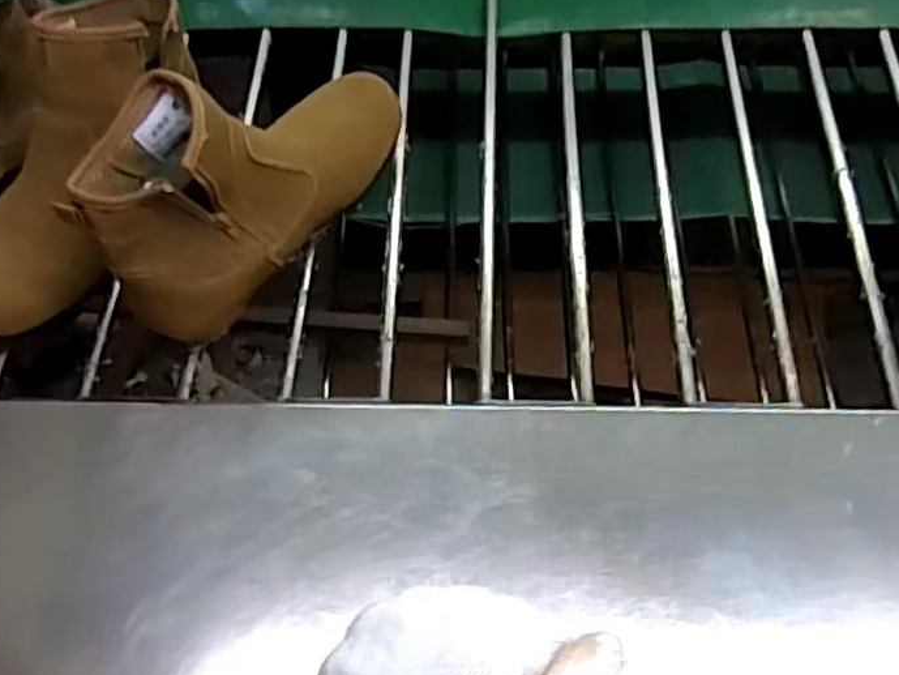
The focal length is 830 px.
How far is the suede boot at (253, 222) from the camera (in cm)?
55.0
